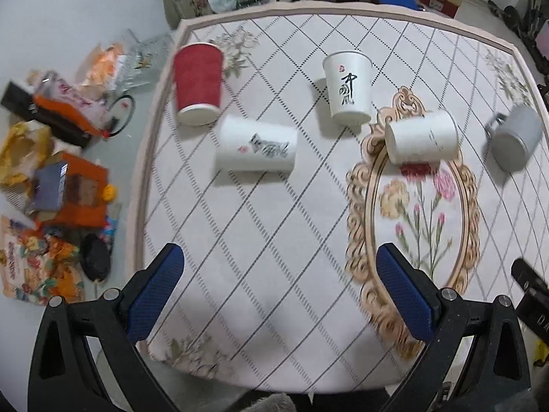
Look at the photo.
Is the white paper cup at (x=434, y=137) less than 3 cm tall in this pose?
No.
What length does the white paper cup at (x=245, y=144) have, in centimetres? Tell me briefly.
Roughly 8.9 cm at its longest.
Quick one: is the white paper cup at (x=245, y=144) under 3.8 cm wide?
No.
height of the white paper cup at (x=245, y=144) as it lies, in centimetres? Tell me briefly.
Its top is 7.0 cm up.
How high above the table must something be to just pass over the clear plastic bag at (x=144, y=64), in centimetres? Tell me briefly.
Its top is 2.0 cm up.
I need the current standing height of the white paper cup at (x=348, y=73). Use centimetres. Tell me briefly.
It's 6.7 cm tall.
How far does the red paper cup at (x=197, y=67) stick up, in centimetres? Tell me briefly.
Its top is 7.9 cm up.
